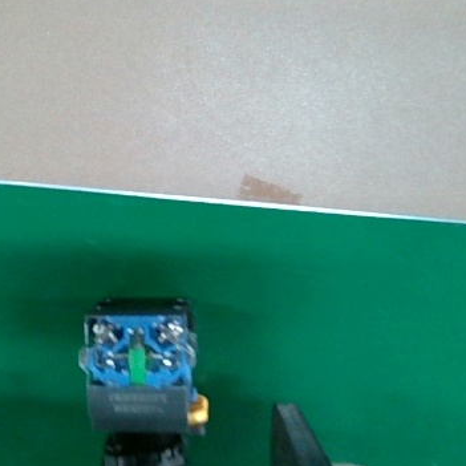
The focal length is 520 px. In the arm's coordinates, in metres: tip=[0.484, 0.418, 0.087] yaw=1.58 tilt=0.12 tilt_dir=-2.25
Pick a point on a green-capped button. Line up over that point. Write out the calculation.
Green-capped button: at (140, 406)
Where the gripper would land: (124, 416)
Gap right in the image ≈ 0.005 m
Gap up in the image ≈ 0.006 m
Image right, in the arm's axes = (cos(yaw), sin(yaw)) = (cos(1.58), sin(1.58)) = (-0.009, 1.000)
Image up, in the arm's axes = (-sin(yaw), cos(yaw)) = (-1.000, -0.009)
Move = gap right × image right + gap up × image up = 0.005 × (-0.009, 1.000) + 0.006 × (-1.000, -0.009) = (-0.006, 0.005) m
Target = tip + move = (0.484, 0.418) + (-0.006, 0.005) = (0.478, 0.423) m
Length of the move = √((-0.006)² + 0.005²) = 0.008 m
Lined up to begin with (within 0.02 m)? 0.008 < 0.02, so yes
